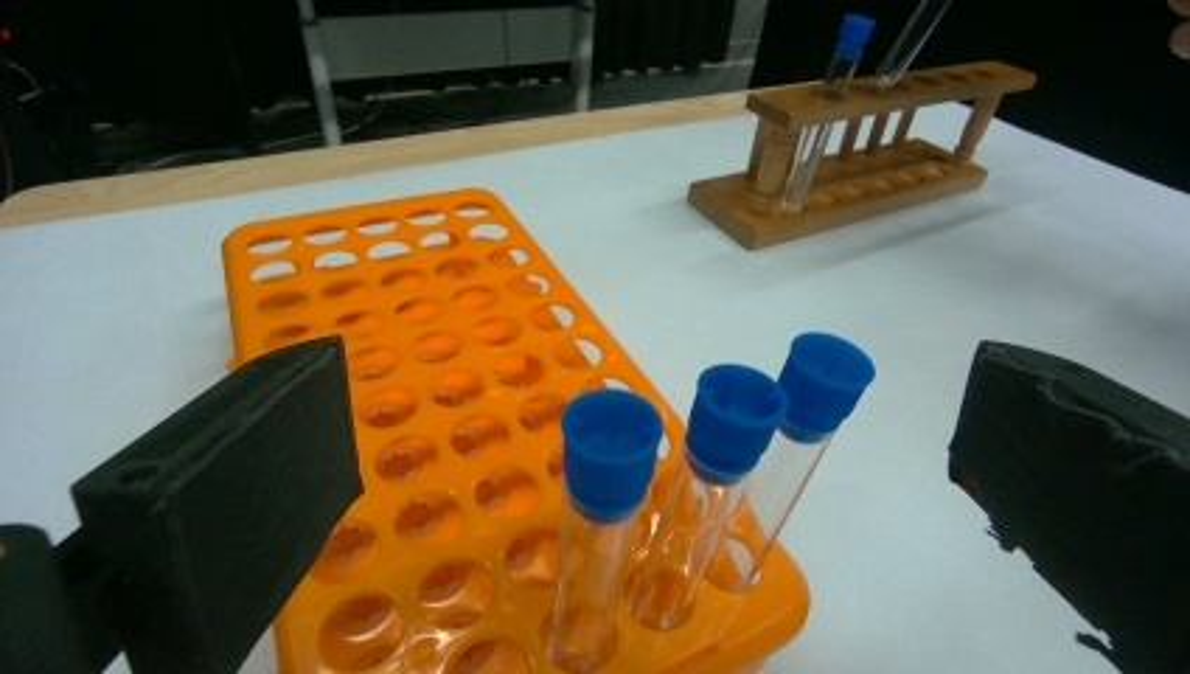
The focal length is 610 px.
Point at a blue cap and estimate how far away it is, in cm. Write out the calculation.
Location: (610, 417)
Opposite edges: (611, 391), (611, 520)
Apparent size = 520 - 391 = 129 px
Physical size ≈ 2.1 cm
Distance from the camera = focal length × physical size / apparent size = 610 × 2.1 / 129 = 9.9 cm
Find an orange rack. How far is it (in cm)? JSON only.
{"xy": [419, 273], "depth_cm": 25.2}
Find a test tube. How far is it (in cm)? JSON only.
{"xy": [736, 414], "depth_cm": 11.0}
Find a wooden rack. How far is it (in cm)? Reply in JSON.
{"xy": [882, 175], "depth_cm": 44.4}
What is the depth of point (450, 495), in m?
0.17
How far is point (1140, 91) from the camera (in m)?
0.86
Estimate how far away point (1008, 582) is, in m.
0.22
